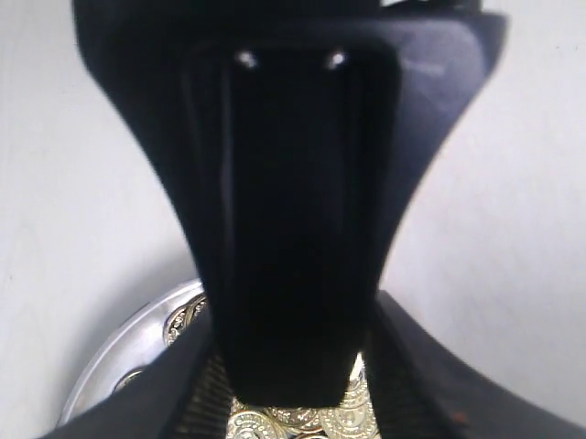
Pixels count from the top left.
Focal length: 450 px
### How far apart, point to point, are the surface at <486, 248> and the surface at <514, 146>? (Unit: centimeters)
Best guess: 7.8cm.

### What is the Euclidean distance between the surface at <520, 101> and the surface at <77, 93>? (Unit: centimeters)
That's roughly 30.1cm.

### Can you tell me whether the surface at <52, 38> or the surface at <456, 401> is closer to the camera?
Going with the surface at <456, 401>.

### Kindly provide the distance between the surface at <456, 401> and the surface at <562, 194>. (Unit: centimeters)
It comes to 29.1cm.

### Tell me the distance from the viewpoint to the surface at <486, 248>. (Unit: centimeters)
I'd estimate 29.1cm.

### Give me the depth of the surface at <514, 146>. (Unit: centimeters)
It's about 31.5cm away.

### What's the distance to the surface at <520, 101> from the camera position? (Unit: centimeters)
Depth: 32.7cm.

